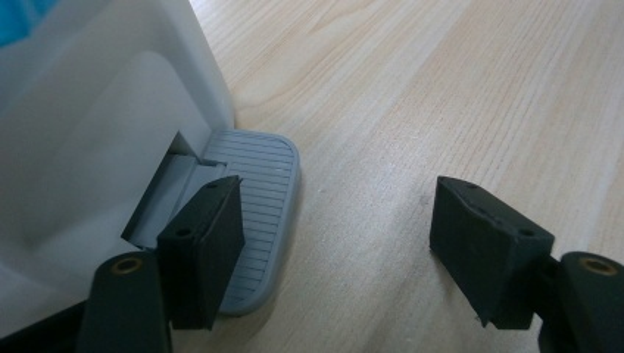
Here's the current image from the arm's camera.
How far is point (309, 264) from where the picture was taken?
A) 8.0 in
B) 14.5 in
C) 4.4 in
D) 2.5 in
C)
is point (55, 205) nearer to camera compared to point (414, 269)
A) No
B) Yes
B)
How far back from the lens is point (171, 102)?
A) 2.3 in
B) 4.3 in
B)
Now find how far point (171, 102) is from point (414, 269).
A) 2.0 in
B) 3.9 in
B)
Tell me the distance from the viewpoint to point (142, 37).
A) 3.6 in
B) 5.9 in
A)
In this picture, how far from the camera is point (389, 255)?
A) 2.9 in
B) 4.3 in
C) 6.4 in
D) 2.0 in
B)
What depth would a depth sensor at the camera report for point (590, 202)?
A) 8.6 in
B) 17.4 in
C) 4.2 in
C)
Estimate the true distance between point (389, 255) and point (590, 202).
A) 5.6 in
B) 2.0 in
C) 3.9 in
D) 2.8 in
D)
